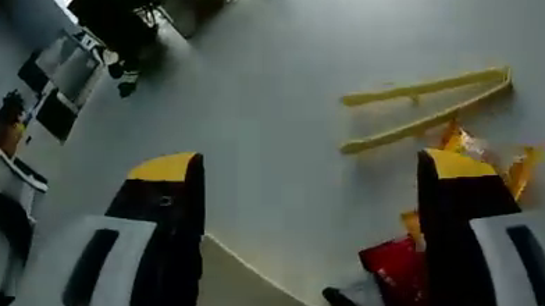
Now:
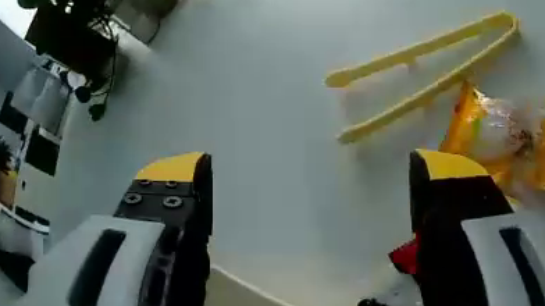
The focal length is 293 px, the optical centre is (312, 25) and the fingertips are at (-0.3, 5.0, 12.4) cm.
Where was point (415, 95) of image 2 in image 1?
[412, 123]
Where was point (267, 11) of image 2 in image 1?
[302, 31]
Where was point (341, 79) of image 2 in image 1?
[352, 101]
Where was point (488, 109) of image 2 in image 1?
[467, 146]
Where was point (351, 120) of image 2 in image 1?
[354, 135]
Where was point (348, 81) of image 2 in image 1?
[358, 103]
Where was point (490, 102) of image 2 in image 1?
[470, 140]
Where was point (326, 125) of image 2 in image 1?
[331, 137]
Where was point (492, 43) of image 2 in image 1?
[486, 92]
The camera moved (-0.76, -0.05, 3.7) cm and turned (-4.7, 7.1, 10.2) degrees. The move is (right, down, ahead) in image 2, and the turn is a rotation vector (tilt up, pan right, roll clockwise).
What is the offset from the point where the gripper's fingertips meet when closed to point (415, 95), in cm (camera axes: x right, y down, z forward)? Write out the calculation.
Same point in image 1: (412, 123)
Lens distortion: too large to triangulate
Depth by eye: about 16.9 cm
Right of the camera: about 6.3 cm
Down from the camera: about 4.3 cm
Offset = (right, down, depth) - fingertips = (6.3, 4.3, 16.9) - (-0.3, 5.0, 12.4) = (6.6, -0.7, 4.5) cm
Would the fingertips close on that exact spot? no
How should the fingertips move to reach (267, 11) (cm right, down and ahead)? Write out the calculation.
Same point in image 1: (302, 31)
Lens distortion: small
With the camera's turn undone = (302, 31) rotated by (4.7, -7.1, -10.2) degrees = (265, 12)
Disparity in x = 265 - 267 = -2 px, too small to triangulate
Depth by eye: about 33.7 cm
Right of the camera = (x - centre x) * depth / focal length = (267 - 312) * 33.7 / 293 = -5.2 cm
Down from the camera = (y - centre y) * depth / focal length = (11 - 25) * 33.7 / 293 = -1.6 cm
Offset = (right, down, depth) - fingertips = (-5.2, -1.6, 33.7) - (-0.3, 5.0, 12.4) = (-4.9, -6.6, 21.3) cm
Would the fingertips close on that exact spot? no
